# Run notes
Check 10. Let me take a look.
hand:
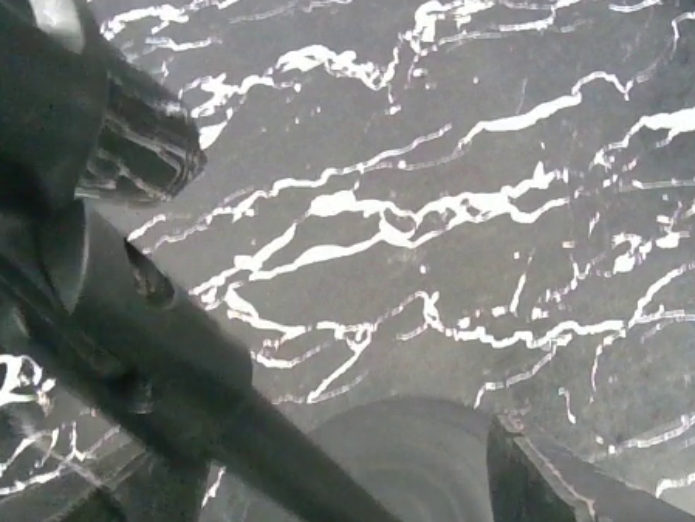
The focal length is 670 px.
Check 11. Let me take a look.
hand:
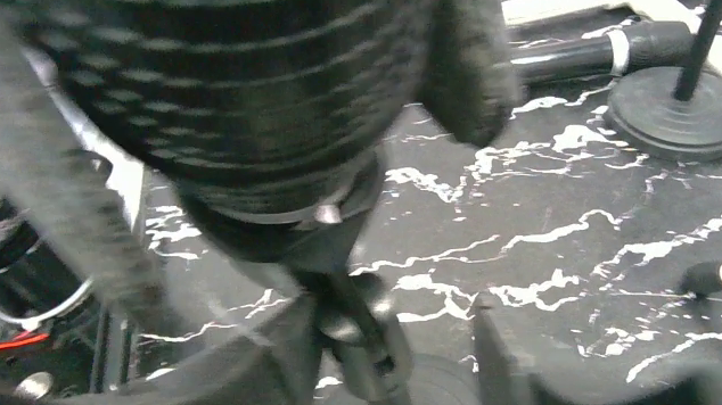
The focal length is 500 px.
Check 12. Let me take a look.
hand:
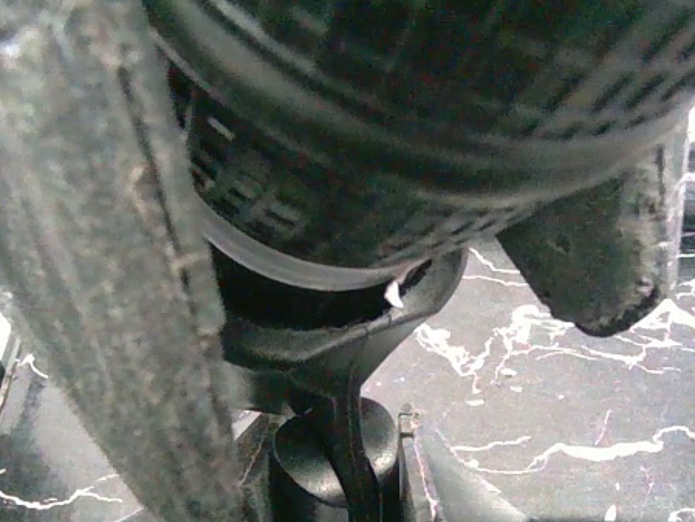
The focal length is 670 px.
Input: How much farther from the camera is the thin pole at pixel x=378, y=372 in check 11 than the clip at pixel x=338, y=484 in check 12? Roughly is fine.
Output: 34 millimetres
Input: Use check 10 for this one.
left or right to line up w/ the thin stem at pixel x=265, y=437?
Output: Left
